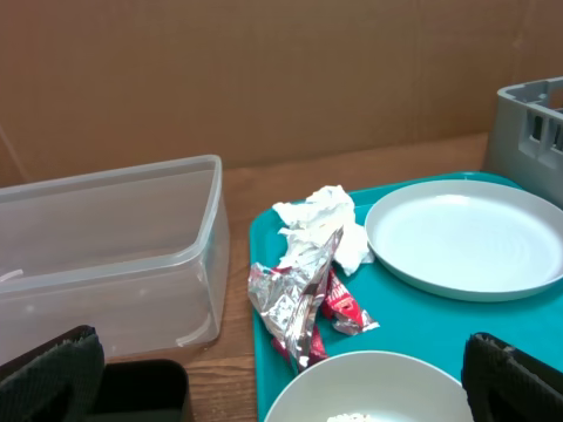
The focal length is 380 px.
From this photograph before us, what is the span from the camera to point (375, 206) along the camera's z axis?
0.40m

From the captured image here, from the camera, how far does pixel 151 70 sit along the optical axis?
564mm

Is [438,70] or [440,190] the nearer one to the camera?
[440,190]

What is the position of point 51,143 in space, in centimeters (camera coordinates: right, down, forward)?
(-38.0, -11.1, 62.6)

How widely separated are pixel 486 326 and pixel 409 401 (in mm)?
105

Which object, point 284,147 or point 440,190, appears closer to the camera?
point 440,190

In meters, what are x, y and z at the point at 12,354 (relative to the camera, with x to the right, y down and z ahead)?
(-0.213, 0.114, 0.299)

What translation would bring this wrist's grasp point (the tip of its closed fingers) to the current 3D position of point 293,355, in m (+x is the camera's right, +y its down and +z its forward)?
(0.009, 0.064, 0.161)

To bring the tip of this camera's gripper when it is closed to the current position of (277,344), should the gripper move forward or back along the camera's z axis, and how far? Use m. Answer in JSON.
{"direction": "forward", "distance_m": 0.173}

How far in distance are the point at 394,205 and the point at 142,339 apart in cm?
28.1

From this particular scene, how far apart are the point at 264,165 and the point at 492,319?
413mm

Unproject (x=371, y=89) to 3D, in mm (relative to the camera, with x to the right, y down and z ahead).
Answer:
(134, -181, 568)

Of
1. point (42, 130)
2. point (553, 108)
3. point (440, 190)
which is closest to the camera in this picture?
point (440, 190)

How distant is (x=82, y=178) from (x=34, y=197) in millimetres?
57

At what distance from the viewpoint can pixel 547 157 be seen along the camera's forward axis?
1.249 feet

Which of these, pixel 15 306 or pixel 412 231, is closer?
pixel 15 306

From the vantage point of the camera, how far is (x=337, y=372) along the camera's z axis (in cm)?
22.4

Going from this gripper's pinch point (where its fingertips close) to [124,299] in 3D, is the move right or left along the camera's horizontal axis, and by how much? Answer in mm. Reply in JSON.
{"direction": "left", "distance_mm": 112}

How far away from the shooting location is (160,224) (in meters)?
0.43

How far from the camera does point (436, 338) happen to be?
0.28 metres

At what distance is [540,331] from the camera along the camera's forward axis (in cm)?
27.3

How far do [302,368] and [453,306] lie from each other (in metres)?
0.14

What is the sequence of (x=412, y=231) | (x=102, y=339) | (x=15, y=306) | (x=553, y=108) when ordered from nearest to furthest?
(x=15, y=306)
(x=102, y=339)
(x=412, y=231)
(x=553, y=108)

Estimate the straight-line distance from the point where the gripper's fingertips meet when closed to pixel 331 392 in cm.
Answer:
15.4

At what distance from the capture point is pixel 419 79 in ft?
1.84

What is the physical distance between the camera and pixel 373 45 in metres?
0.54

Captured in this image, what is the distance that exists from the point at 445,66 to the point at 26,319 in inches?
22.98
